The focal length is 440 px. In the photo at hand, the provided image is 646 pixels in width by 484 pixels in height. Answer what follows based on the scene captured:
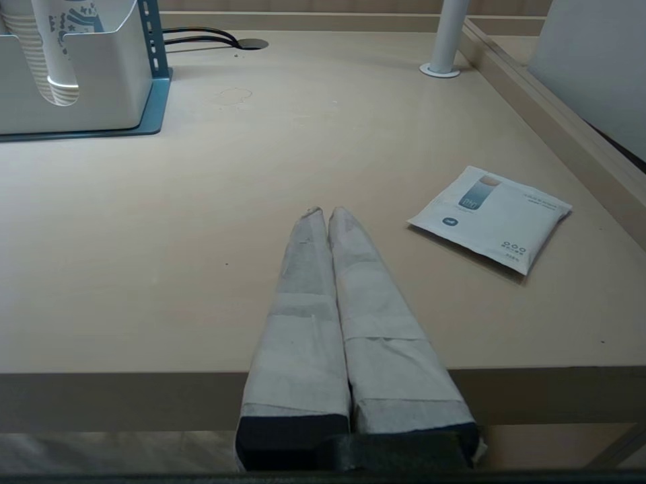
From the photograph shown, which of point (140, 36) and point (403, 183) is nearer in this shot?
point (403, 183)

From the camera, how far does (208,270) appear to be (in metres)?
0.331

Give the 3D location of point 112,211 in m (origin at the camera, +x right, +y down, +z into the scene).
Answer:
(-0.184, -0.027, 0.375)

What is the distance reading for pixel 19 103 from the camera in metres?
0.434

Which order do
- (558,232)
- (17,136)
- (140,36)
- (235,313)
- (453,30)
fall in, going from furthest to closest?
(453,30) → (140,36) → (17,136) → (558,232) → (235,313)

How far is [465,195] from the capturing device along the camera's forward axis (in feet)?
1.366

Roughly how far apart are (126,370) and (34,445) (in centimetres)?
45.6

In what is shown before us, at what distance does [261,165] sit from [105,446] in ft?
1.462

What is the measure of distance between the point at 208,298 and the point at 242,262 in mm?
43

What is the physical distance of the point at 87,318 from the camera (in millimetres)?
290

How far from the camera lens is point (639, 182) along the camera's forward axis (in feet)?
1.353

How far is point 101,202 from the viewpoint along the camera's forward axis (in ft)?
1.261

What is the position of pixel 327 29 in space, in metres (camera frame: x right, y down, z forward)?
(0.006, -0.372, 0.784)

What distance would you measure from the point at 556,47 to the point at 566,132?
15.6cm

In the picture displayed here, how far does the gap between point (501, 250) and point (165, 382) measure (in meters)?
0.266

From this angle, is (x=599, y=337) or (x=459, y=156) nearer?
(x=599, y=337)

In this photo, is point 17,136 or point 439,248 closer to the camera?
point 439,248

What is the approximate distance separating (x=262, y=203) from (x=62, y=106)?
0.810ft

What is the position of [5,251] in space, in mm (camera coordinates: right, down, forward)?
(-252, 7, 332)

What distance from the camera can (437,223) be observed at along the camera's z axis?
380 millimetres

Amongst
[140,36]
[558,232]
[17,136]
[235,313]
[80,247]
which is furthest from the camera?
[140,36]

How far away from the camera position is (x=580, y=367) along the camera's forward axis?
11.52 inches

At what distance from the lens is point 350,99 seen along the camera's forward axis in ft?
1.891
